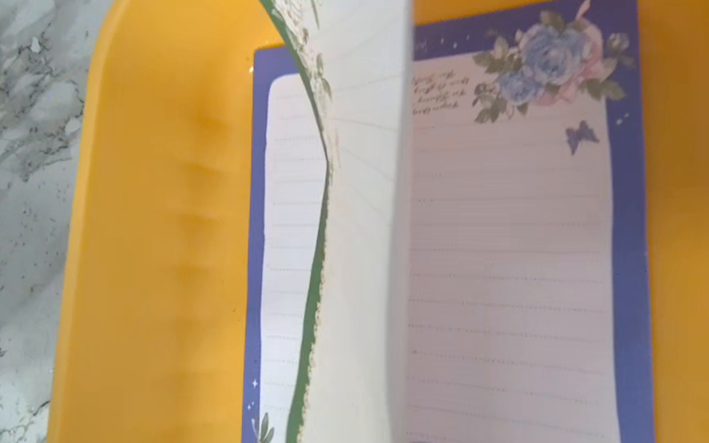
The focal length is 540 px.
Of pixel column 114, row 175 and pixel column 651, row 181, which is a longer way from the camera? Answer in a sentence.
My answer is pixel column 114, row 175.
Distance of pixel column 114, row 175 relative to pixel column 39, row 436? Answer in centimeters. Tell me briefly.
Close to 18.4 centimeters.
Estimate depth: pixel column 39, row 436. Answer in centimeters. Answer in a sentence.
It's 32.6 centimeters away.
what depth is pixel column 77, row 332 at
Answer in centimeters. Tell me briefly.
Roughly 21.4 centimeters from the viewpoint.
Is pixel column 535, row 24 less than 30 centimeters from the camera? Write 1 for yes and 0 for no.
1
Give the depth of pixel column 494, row 175 relative to the camera. Answer in centimeters. Answer in a sentence.
Pixel column 494, row 175 sits about 19.9 centimeters away.
Estimate the distance that separates pixel column 535, row 24 and pixel column 77, row 332. Answer in centimeters. Tell me briefly.
Straight line: 20.4 centimeters.
how far is pixel column 651, row 181 from pixel column 250, row 114 in real life
Answer in centimeters. Tell me briefly.
17.7 centimeters or so.
